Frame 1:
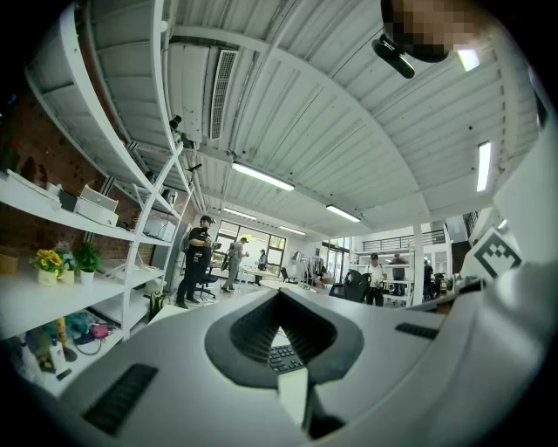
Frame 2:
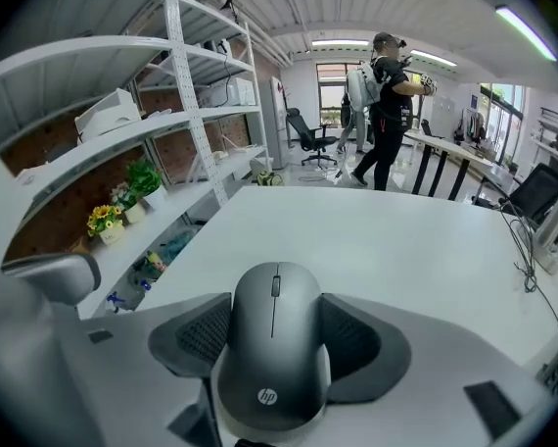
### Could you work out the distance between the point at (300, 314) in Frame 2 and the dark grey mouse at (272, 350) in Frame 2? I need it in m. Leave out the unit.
0.03

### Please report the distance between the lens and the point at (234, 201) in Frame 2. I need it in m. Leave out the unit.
0.28

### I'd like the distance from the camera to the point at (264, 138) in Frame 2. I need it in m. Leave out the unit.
1.56

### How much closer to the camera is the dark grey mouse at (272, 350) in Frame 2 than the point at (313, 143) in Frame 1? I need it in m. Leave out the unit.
1.77

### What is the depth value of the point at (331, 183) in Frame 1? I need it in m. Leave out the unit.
2.66

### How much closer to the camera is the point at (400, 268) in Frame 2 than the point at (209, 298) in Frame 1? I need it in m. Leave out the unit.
2.32

